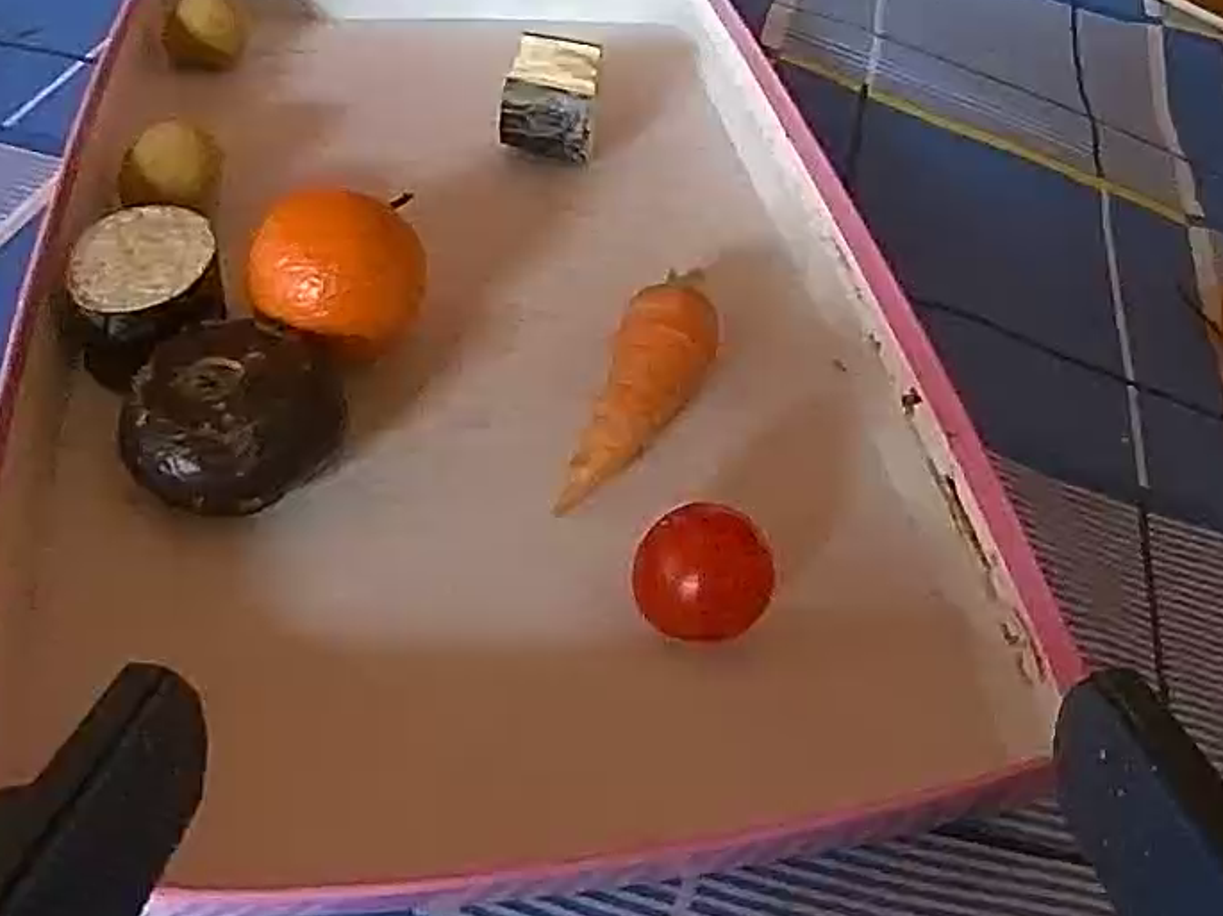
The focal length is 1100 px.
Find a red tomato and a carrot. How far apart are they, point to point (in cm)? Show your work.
Red tomato: at (702, 572), depth ~ 18.8 cm
Carrot: at (645, 383), depth ~ 22.8 cm
Gap in the image plane ~ 3.3 cm
Depth gap = 22.8 - 18.8 = 4.0 cm
Distance = sqrt(gap in the image plane**2 + depth gap**2) = sqrt(3.3**2 + 4.0**2) = 5.2 cm
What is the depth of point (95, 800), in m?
0.08
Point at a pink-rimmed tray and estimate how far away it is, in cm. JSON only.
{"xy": [920, 365], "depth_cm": 22.8}
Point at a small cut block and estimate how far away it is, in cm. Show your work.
Position in the image: (549, 99)
Edge pixels: (539, 157), (559, 36)
Size in pixels = sqrt((559 - 539)**2 + (157 - 36)**2) = 123 px
Real size ~ 3.4 cm
Distance = focal length * real size / size in pixels = 1100 * 3.4 / 123 = 30.4 cm
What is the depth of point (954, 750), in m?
0.19
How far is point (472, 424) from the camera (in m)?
0.23
